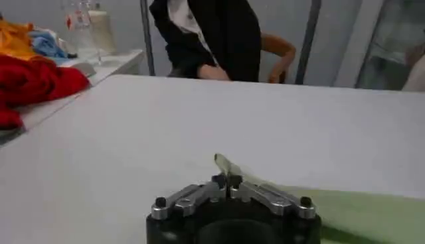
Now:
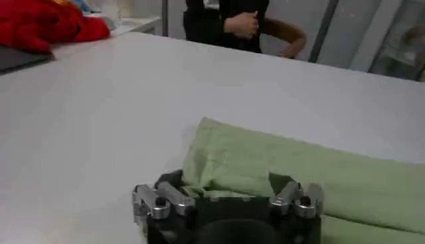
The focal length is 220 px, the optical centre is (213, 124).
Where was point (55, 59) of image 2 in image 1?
[26, 130]
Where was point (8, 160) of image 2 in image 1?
out of view
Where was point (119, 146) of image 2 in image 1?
out of view
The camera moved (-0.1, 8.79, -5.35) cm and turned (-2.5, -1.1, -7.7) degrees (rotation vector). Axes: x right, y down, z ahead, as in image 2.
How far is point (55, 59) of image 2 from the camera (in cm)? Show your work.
Same point in image 1: (26, 130)
Lens distortion: small
With the camera's turn undone = (26, 130) rotated by (2.5, 1.1, 7.7) degrees = (34, 96)
Shift in y = 96 - 59 = 37 px
Pixels from centre = 96 - 124 = -28 px
Depth = (focal length * move down - pixels from centre * move ahead) / shift = (220 * 8.79 - (-28) * (-5.35)) / 37 = (1933.8 - 149.8) / 37 = 1784 / 37 = 48.2 cm
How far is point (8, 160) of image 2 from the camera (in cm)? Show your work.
Same point in image 1: out of view, so can't triangulate
Estimated depth ~ 24.3 cm
